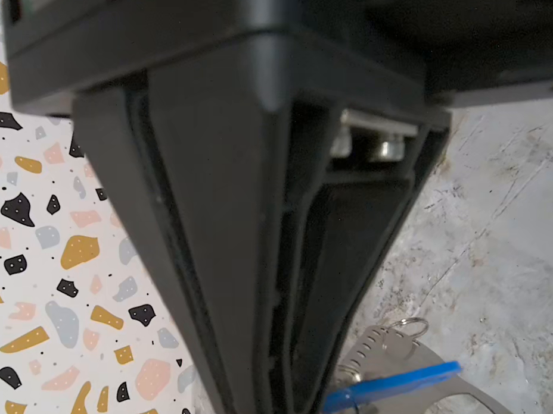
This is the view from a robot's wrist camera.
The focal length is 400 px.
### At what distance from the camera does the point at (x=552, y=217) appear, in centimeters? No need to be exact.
33

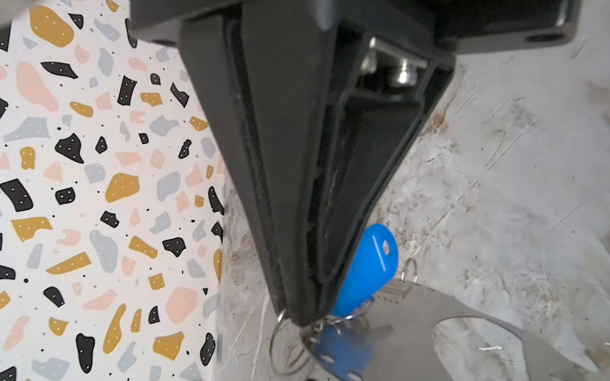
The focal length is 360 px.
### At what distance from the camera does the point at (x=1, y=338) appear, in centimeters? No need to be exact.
39

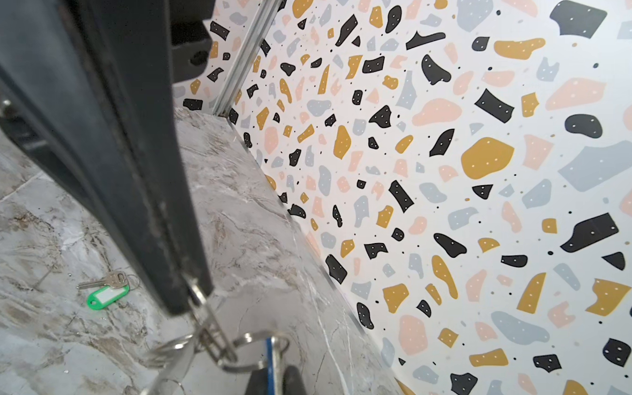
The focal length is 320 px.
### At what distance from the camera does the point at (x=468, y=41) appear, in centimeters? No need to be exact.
53

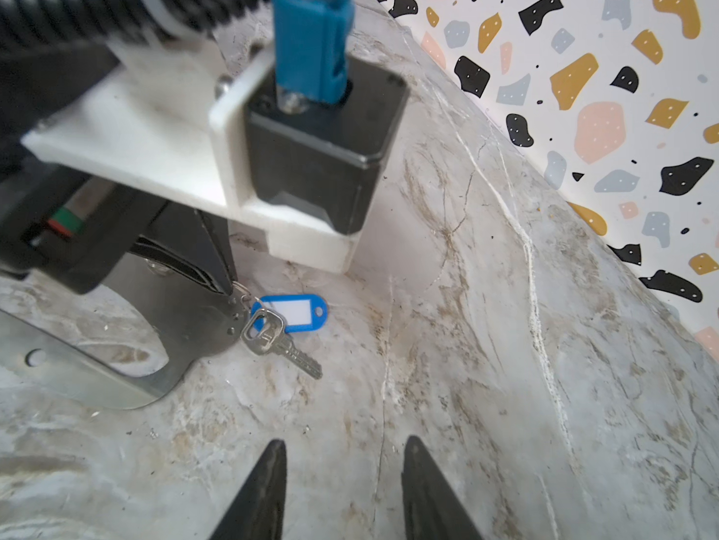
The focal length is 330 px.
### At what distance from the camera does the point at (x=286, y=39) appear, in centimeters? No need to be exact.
6

